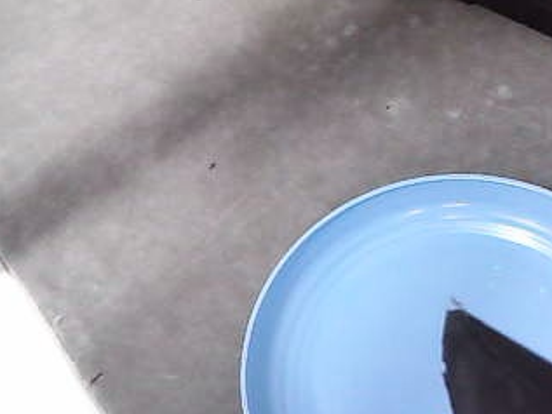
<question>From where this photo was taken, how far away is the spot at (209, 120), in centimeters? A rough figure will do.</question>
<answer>56</answer>
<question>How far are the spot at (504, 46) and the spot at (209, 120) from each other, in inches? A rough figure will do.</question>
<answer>8</answer>
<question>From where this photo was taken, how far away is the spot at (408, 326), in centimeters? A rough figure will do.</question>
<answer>41</answer>
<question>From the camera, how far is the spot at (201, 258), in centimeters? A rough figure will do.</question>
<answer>49</answer>
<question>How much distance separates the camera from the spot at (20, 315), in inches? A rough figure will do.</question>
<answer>21</answer>
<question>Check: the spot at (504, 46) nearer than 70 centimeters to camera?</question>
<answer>yes</answer>
